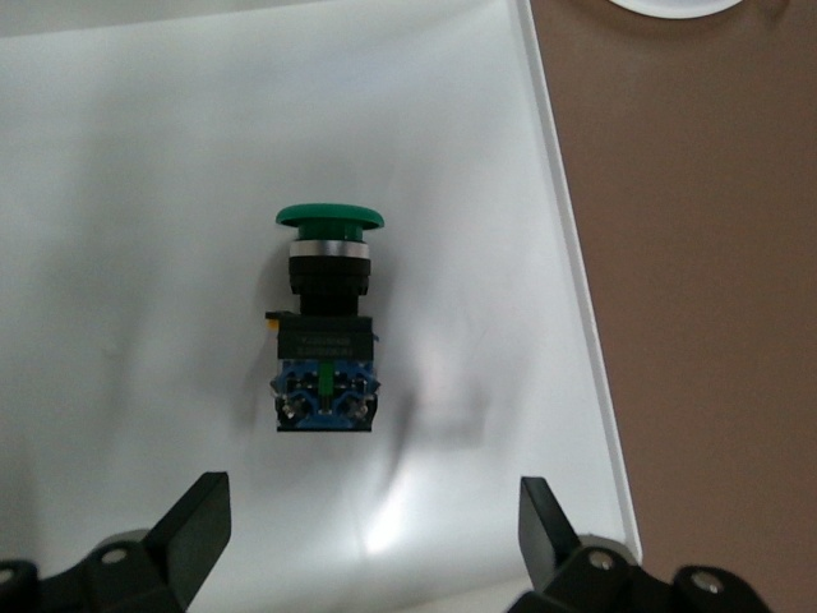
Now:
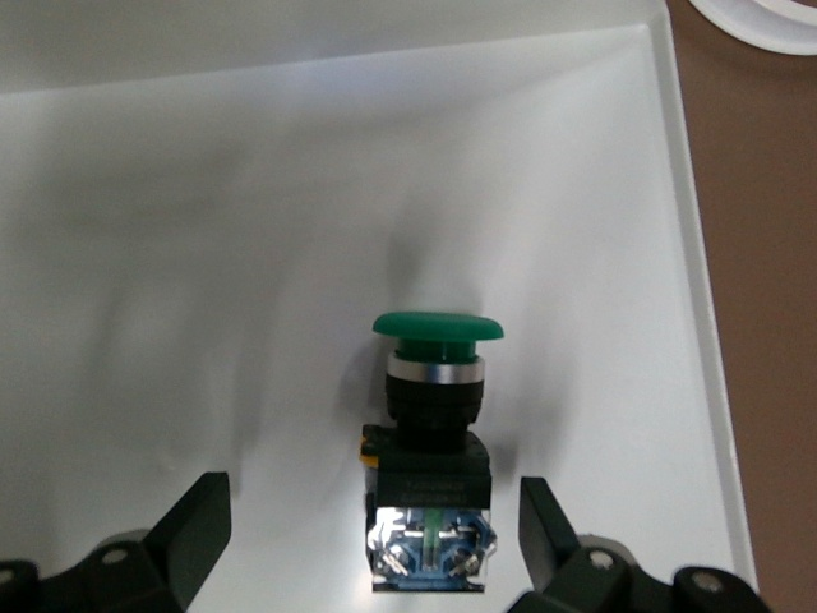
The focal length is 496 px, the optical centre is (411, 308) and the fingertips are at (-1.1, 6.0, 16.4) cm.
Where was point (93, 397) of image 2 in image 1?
[48, 293]
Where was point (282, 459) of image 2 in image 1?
[209, 347]
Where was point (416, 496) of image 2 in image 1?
[310, 350]
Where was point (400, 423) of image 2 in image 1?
[300, 296]
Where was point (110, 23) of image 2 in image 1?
out of view
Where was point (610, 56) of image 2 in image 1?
[477, 4]
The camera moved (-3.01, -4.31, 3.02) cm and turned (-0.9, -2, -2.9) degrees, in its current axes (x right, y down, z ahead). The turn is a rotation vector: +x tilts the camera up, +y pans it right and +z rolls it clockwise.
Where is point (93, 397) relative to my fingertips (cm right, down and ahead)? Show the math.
Same point in image 1: (48, 293)
Lens distortion: small
With the camera's turn undone = (48, 293) rotated by (0.9, 2, 2.9) degrees = (75, 268)
Parallax in y = 268 − 397 = -129 px
Pixels from centre = 268 − 308 = -40 px
Depth = (focal length × move down − pixels from centre × move ahead) ÷ parallax = (496 × (-4.31) − (-40) × 3.02) ÷ (-129) = (-2137.76 − (-120.8)) ÷ (-129) = -2016.96 ÷ (-129) = 15.6 cm
Right of the camera ≈ -10.1 cm
Down from the camera ≈ 2.9 cm
From the fingertips = (right, down, depth) − fingertips = (-10.1, 2.9, 15.6) − (-1.1, 6.0, 16.4) = (-9.0, -3.1, -0.8) cm
If I closed now, would that point be between the fingertips? no
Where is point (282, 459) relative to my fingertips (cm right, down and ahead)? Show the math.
Same point in image 1: (209, 347)
Lens distortion: small
With the camera's turn undone = (209, 347) rotated by (0.9, 2, 2.9) degrees = (228, 329)
Parallax in y = 329 − 459 = -130 px
Pixels from centre = 329 − 308 = 21 px
Depth = (focal length × move down − pixels from centre × move ahead) ÷ parallax = (496 × (-4.31) − 21 × 3.02) ÷ (-130) = (-2137.76 − 63.42) ÷ (-130) = -2201.18 ÷ (-130) = 16.9 cm
Right of the camera = (x − centre x) × depth ÷ focal length = (282 − 411) × 16.9 ÷ 496 = -4.4 cm
Down from the camera = (y − centre y) × depth ÷ focal length = (459 − 308) × 16.9 ÷ 496 = 5.1 cm
From the fingertips = (right, down, depth) − fingertips = (-4.4, 5.1, 16.9) − (-1.1, 6.0, 16.4) = (-3.3, -0.9, 0.5) cm
If I closed now, would that point be between the fingertips? maybe
